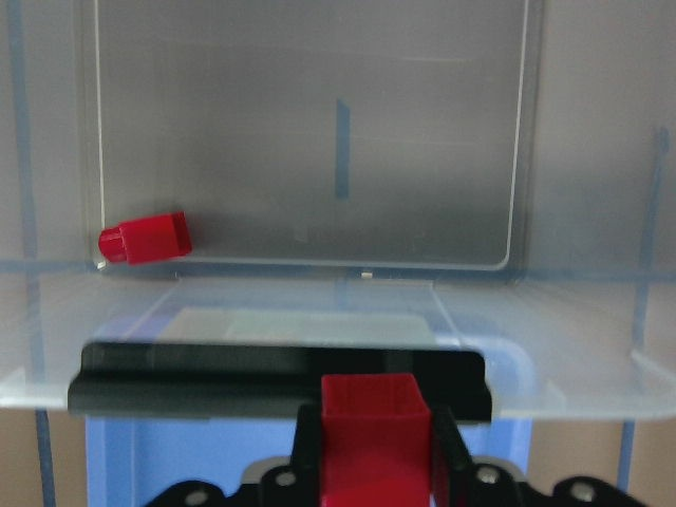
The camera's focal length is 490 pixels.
Has the spot at pixel [256, 45] got more than 0.46 m of space between it and the camera? Write 1 for yes and 0 for no. 0
Has the spot at pixel [301, 391] got more than 0.1 m of space between it and the camera? Write 1 for yes and 0 for no. 1
Has the spot at pixel [94, 94] got more than 0.2 m of space between it and the camera? Write 1 for yes and 0 for no. 1
Has the spot at pixel [207, 198] got more than 0.3 m of space between it and the camera? Write 1 for yes and 0 for no. 1
Has the spot at pixel [230, 183] got more than 0.7 m of space between it and the camera? Write 1 for yes and 0 for no. 0
Has the spot at pixel [258, 179] got more than 0.8 m of space between it and the camera? Write 1 for yes and 0 for no. 0
